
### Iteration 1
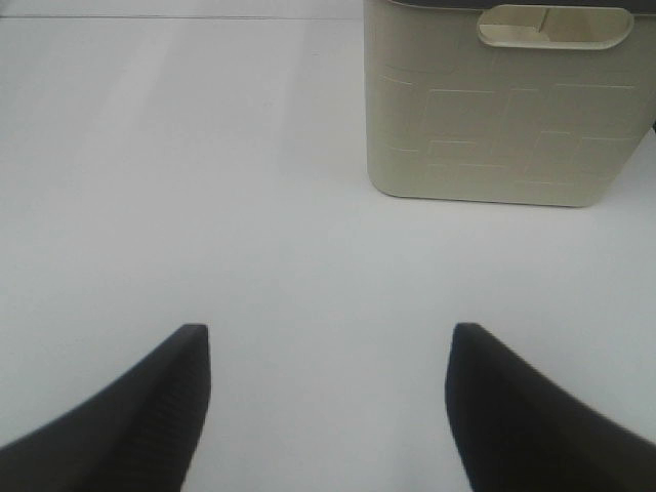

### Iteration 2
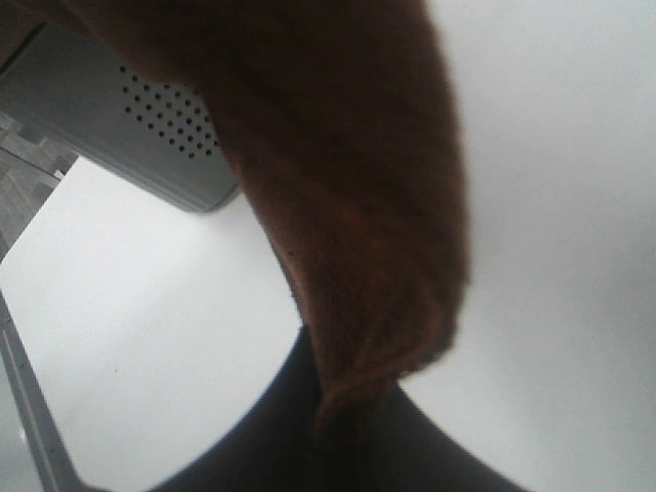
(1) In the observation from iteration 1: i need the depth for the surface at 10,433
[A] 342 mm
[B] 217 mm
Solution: A
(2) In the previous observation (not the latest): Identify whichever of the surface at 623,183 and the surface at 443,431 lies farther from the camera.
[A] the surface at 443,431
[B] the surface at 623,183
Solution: B
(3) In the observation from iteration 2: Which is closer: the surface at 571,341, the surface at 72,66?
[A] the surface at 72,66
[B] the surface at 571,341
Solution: B
